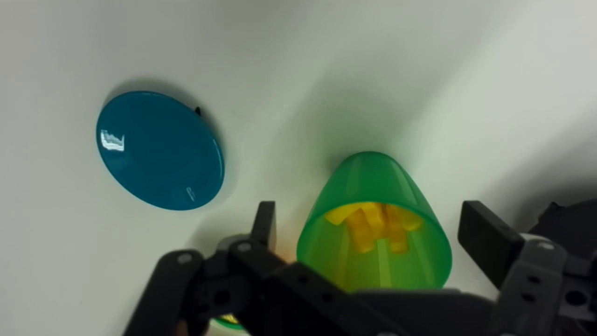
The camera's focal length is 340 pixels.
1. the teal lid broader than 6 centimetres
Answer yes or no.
Yes.
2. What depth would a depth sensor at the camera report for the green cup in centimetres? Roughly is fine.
18
